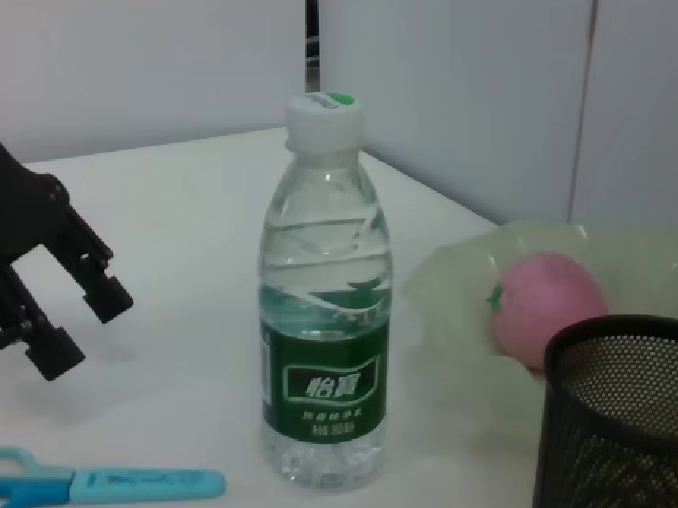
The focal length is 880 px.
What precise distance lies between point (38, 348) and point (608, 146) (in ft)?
1.240

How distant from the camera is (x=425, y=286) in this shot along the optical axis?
0.497 m

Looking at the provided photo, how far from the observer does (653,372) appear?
35.4 cm

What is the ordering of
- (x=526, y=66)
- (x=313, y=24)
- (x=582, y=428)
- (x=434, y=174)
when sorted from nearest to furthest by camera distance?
(x=582, y=428) < (x=526, y=66) < (x=434, y=174) < (x=313, y=24)

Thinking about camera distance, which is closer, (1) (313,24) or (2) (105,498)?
(2) (105,498)

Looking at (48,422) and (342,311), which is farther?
(48,422)

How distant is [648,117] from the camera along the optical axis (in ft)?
1.807

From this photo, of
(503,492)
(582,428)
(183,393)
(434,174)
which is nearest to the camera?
(582,428)

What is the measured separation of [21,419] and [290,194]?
20.5cm

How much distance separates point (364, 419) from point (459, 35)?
401mm

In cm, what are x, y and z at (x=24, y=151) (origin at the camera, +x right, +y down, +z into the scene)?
(-30.2, -9.9, 84.7)

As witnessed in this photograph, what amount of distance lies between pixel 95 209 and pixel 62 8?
0.683 feet

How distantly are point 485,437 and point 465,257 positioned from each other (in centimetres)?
12.1

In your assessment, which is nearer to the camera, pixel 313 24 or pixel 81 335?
pixel 81 335

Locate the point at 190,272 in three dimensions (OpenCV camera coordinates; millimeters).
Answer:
(-105, 13, 624)

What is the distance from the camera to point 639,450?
28.5 cm

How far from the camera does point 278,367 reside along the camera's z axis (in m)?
0.387

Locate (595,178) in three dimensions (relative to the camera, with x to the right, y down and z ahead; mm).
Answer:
(173, -51, 603)

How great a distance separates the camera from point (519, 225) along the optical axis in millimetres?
550

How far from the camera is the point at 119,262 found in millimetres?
638

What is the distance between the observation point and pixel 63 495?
399 mm

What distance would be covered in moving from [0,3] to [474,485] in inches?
24.06

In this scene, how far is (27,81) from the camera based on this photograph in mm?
821
